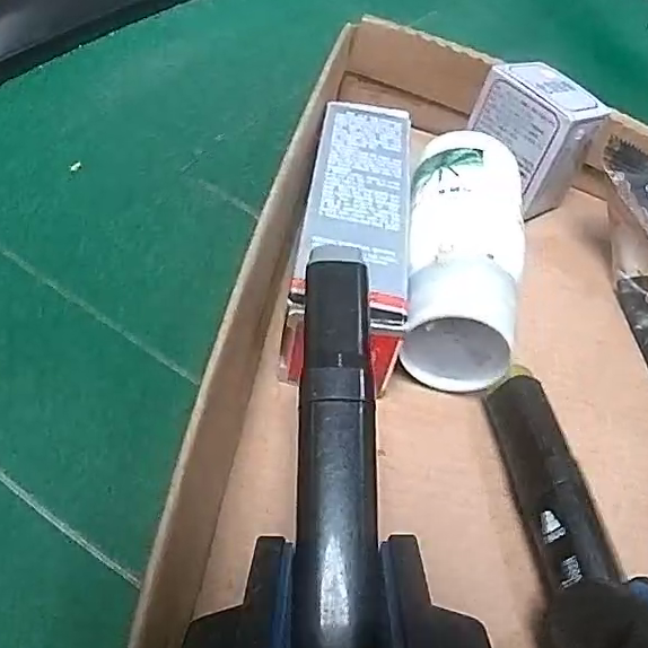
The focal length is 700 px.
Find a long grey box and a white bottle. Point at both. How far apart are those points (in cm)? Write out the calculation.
Long grey box: at (356, 207), depth ≈ 17.2 cm
White bottle: at (466, 263), depth ≈ 16.5 cm
Offset in the image plane ≈ 3.1 cm
Depth offset = 17.2 - 16.5 = 0.7 cm
Straight-line distance = sqrt(offset in the image plane^2 + depth offset^2) = sqrt(3.1^2 + 0.7^2) = 3.2 cm
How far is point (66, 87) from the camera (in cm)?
22.1
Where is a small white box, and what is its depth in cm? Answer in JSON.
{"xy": [540, 122], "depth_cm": 20.6}
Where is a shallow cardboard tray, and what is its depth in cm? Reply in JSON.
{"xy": [201, 410], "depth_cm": 11.7}
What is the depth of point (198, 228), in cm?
19.5
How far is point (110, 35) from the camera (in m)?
0.250
